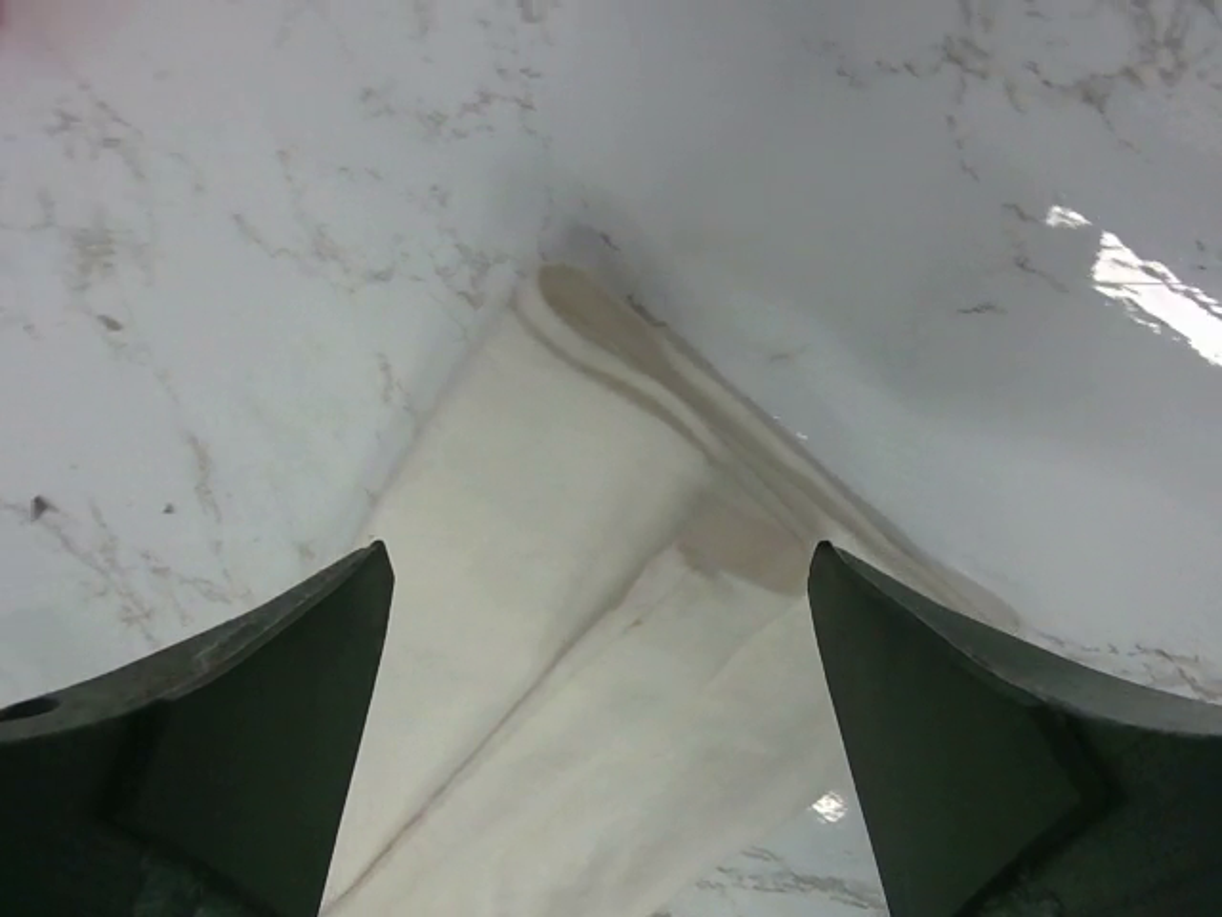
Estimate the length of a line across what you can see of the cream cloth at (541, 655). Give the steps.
Physical size ~ 17.3 cm
Endpoints: (369, 531), (774, 824)
Size in pixels = sqrt((774 - 369)**2 + (824 - 531)**2) = 500 px
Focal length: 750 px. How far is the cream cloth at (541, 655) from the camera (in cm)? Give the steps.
Distance from the camera = focal length * physical size / size in pixels = 750 * 17.3 / 500 = 25.9 cm
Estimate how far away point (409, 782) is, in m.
0.32
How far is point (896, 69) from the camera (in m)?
0.16
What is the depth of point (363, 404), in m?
0.25
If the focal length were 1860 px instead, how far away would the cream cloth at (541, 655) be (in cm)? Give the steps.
Distance from the camera = focal length * physical size / size in pixels = 1860 * 17.3 / 500 = 64.4 cm
